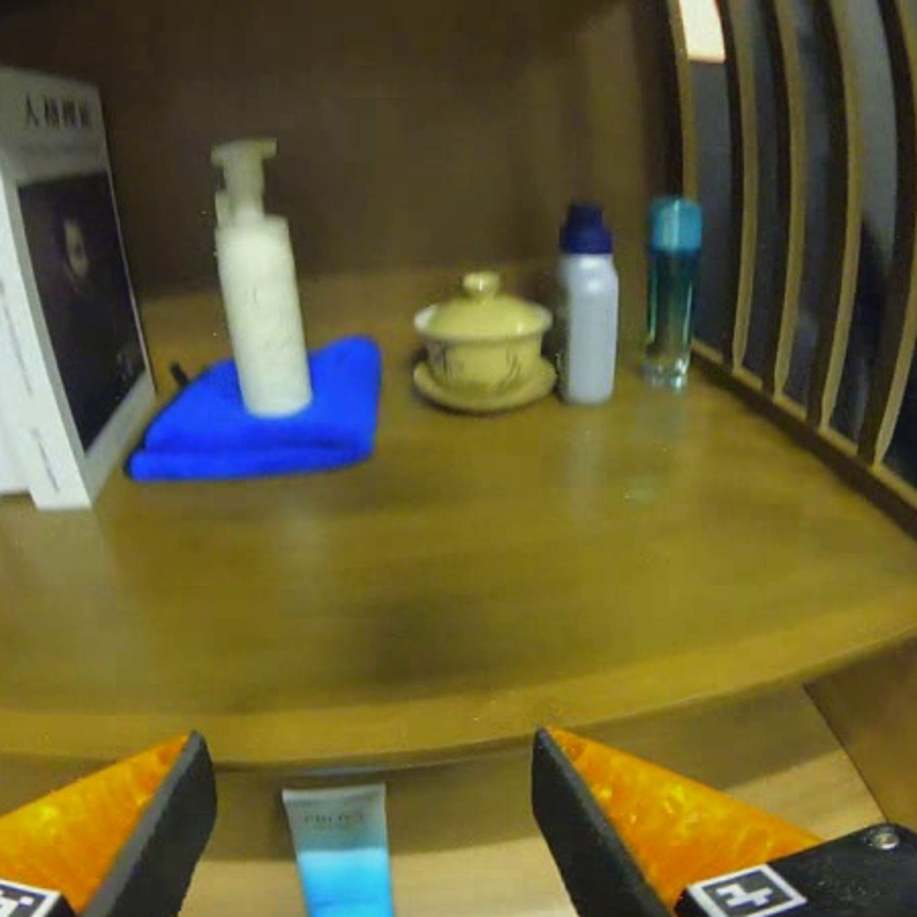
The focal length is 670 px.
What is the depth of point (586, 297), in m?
0.363
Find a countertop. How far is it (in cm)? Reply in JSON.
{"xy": [385, 602], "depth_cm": 25.5}
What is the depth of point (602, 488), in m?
0.314
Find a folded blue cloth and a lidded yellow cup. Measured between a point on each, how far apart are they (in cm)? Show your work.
Folded blue cloth: pixel (269, 448), depth ~ 36.1 cm
Lidded yellow cup: pixel (482, 342), depth ~ 37.1 cm
Difference in the image plane ~ 13.9 cm
Depth difference = 37.1 - 36.1 = 1.0 cm
Total distance = sqrt(difference in the image plane**2 + depth difference**2) = sqrt(13.9**2 + 1.0**2) = 13.9 cm
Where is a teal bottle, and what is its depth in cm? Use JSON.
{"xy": [671, 287], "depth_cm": 39.2}
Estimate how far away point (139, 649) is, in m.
0.240
